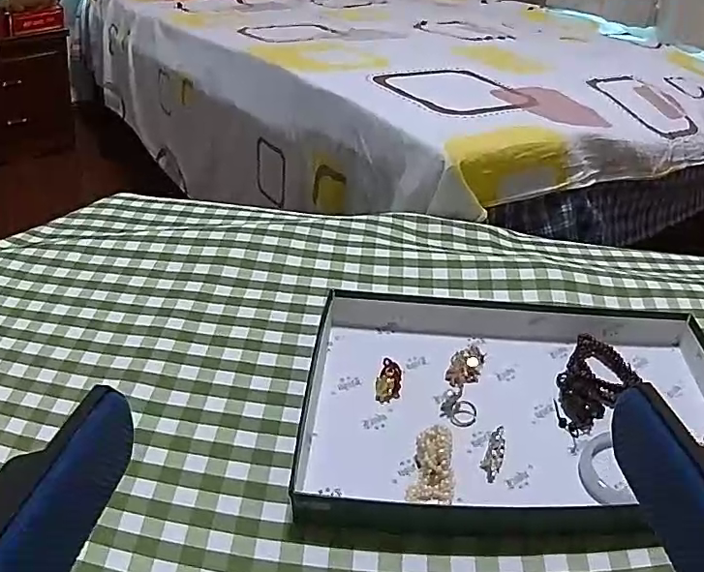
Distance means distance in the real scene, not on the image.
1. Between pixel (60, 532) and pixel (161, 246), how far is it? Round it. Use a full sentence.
The segment joining pixel (161, 246) and pixel (60, 532) has a length of 55 cm.
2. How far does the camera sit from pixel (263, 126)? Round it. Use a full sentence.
Pixel (263, 126) has a depth from the camera of 101 cm.
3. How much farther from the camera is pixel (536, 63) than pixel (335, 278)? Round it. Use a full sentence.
Relative to pixel (335, 278), pixel (536, 63) is further back by 62 cm.
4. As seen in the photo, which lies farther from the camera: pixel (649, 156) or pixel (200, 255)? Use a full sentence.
Given pixel (649, 156) and pixel (200, 255), the farther one from the lens is pixel (649, 156).
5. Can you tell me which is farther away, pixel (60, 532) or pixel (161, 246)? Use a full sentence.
Ranking pixel (60, 532) and pixel (161, 246) by depth, the farther comes out as pixel (161, 246).
